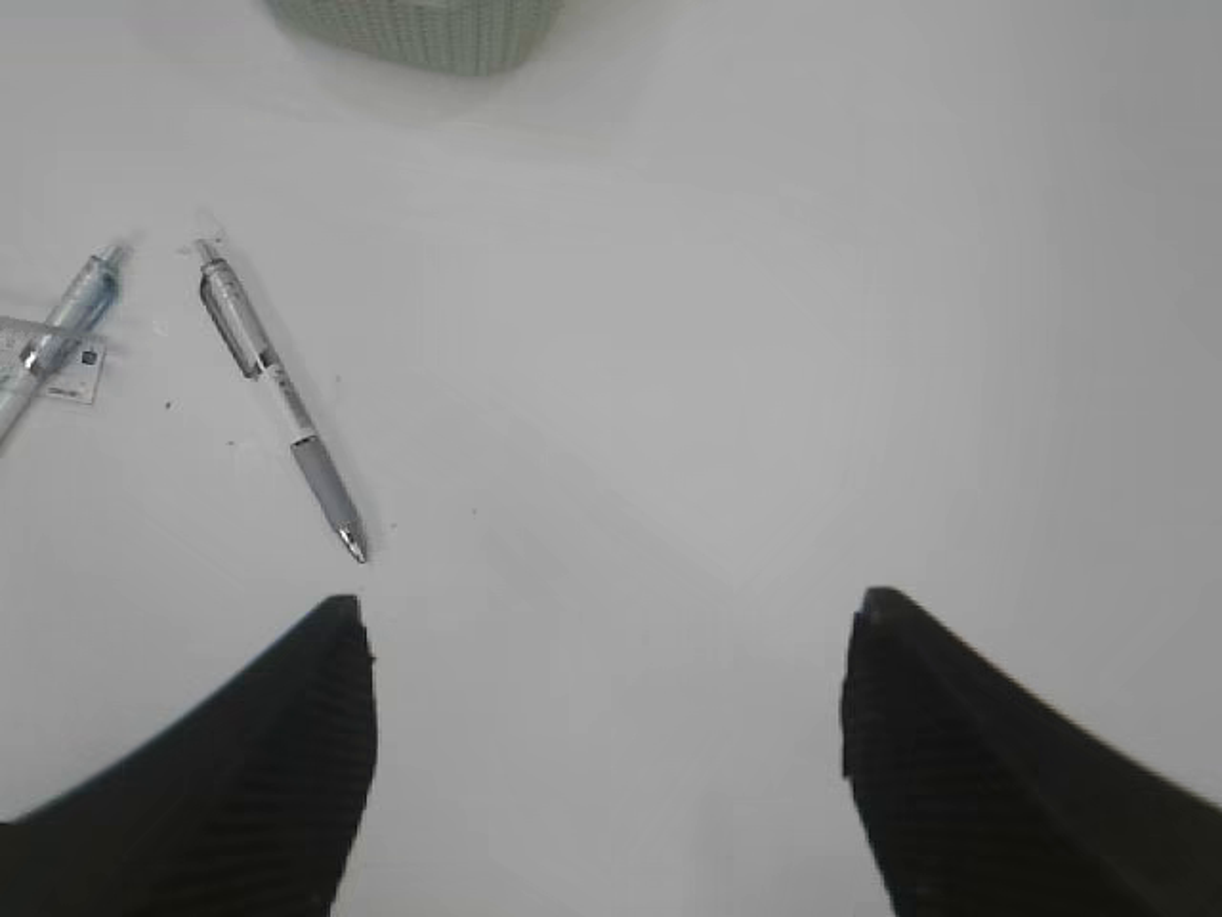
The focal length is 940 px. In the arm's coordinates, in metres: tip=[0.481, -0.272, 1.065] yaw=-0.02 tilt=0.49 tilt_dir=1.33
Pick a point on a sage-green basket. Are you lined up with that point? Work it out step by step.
Sage-green basket: pixel (451, 37)
Going straight down, the gripper lands at: (519, 517)
Gap right in the image ≈ -0.027 m
Gap up in the image ≈ 0.193 m
Image right, in the arm's axes = (cos(yaw), sin(yaw)) = (cos(-0.02), sin(-0.02)) = (1.000, -0.020)
Image up, in the arm's axes = (-sin(yaw), cos(yaw)) = (0.020, 1.000)
Move = gap right * image right + gap up * image up = -0.027 * (1.000, -0.020) + 0.193 * (0.020, 1.000) = (-0.023, 0.194) m
Target = tip + move = (0.481, -0.272) + (-0.023, 0.194) = (0.458, -0.078) m
Distance to move = sqrt((-0.023)^2 + 0.194^2) = 0.195 m
Lined up (within 0.02 m)? 0.195 >= 0.02, so no
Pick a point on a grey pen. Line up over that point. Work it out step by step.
Grey pen: pixel (222, 295)
Going straight down, the gripper lands at: (519, 517)
Gap right in the image ≈ -0.121 m
Gap up in the image ≈ 0.094 m
Image right, in the arm's axes = (cos(yaw), sin(yaw)) = (cos(-0.02), sin(-0.02)) = (1.000, -0.020)
Image up, in the arm's axes = (-sin(yaw), cos(yaw)) = (0.020, 1.000)
Move = gap right * image right + gap up * image up = -0.121 * (1.000, -0.020) + 0.094 * (0.020, 1.000) = (-0.119, 0.096) m
Target = tip + move = (0.481, -0.272) + (-0.119, 0.096) = (0.362, -0.176) m
Distance to move = sqrt((-0.119)^2 + 0.096^2) = 0.153 m
Lined up before moving (within 0.02 m)? 0.153 >= 0.02, so no
